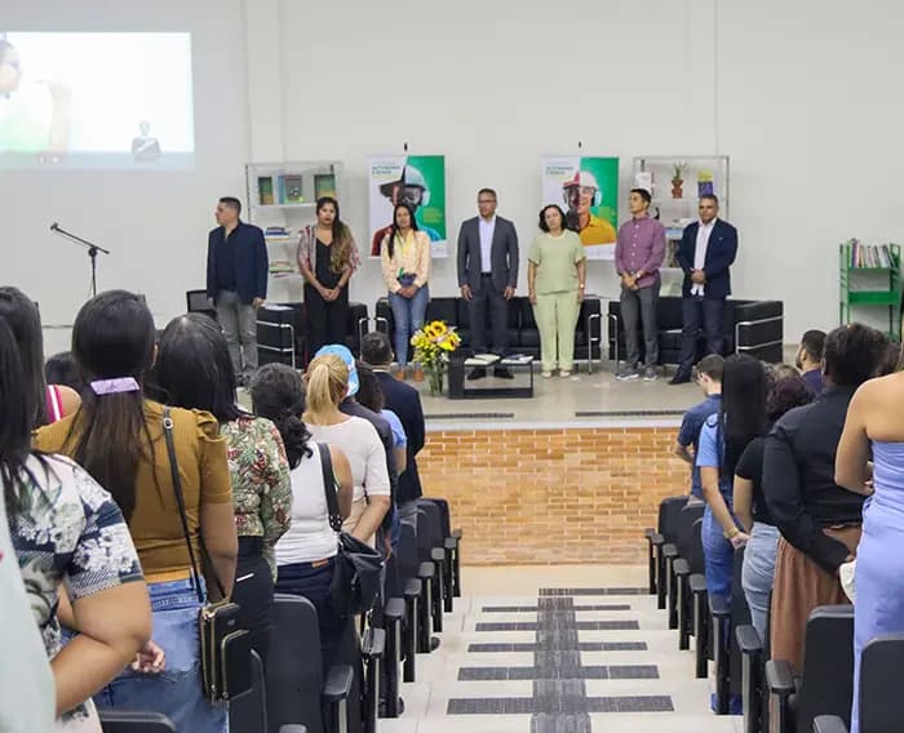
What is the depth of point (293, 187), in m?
13.086
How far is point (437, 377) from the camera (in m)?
10.969
